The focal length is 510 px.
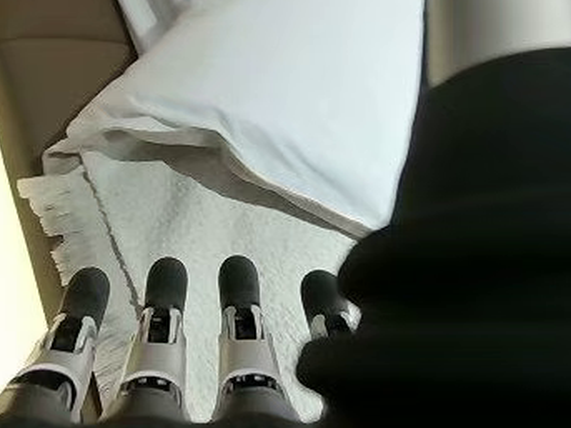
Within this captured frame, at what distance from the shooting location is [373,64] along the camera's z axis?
538 mm

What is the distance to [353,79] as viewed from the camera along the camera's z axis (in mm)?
514

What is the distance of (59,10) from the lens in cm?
56.7

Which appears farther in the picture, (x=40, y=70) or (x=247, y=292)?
(x=40, y=70)

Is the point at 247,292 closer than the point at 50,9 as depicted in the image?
Yes

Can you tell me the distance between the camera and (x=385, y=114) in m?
0.52

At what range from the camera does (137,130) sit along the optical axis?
0.43 metres

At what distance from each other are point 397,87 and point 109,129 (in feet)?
0.98

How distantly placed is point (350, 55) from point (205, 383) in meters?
0.34

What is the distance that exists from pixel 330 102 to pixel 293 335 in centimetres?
21.4

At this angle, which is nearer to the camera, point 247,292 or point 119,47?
point 247,292

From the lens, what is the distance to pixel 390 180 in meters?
0.49

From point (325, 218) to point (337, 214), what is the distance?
0.02 meters

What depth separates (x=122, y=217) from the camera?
48.0 cm

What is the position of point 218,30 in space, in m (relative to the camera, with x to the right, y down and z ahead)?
(-0.063, -0.176, 0.470)

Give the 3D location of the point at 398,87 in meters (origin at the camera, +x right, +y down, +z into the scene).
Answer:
(0.116, -0.133, 0.545)

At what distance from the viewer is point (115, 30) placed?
618mm

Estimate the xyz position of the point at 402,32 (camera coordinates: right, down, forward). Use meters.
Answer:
(0.133, -0.211, 0.599)

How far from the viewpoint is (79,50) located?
57.0cm

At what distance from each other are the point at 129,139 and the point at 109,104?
0.125 ft

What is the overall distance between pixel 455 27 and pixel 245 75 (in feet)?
1.33
